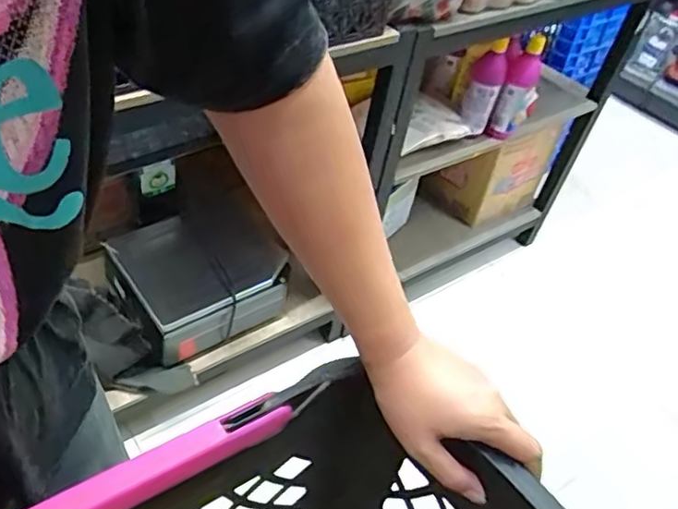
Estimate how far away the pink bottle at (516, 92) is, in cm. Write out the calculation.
Edges: (540, 32), (502, 139)
Actual size ≈ 25.6 cm
Apparent size = √((540 - 502)² + (139 - 32)²) = 114 px
Focal length ≈ 610 px
Distance from the camera = focal length · actual size / apparent size = 610 · 25.6 / 114 = 137.0 cm
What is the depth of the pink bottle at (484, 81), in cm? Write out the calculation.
Edges: (500, 39), (476, 135)
Actual size ≈ 22.3 cm
Apparent size = √((500 - 476)² + (135 - 39)²) = 99 px
Distance from the camera = focal length · actual size / apparent size = 610 · 22.3 / 99 = 137.4 cm
